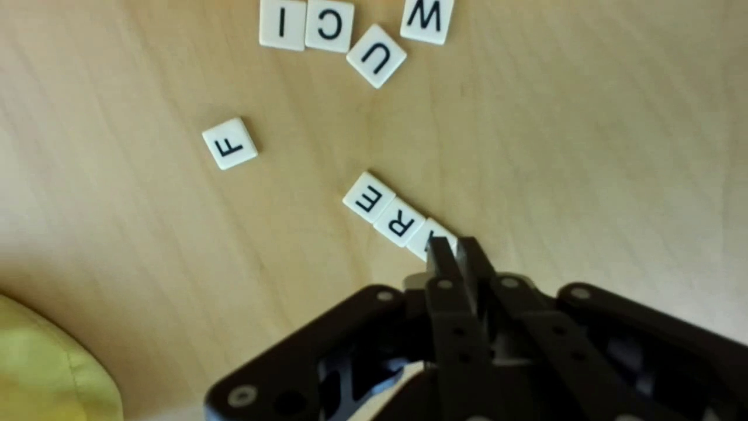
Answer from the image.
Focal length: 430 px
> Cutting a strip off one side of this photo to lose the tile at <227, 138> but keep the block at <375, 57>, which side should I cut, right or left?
left
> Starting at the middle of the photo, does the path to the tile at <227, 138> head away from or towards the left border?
towards
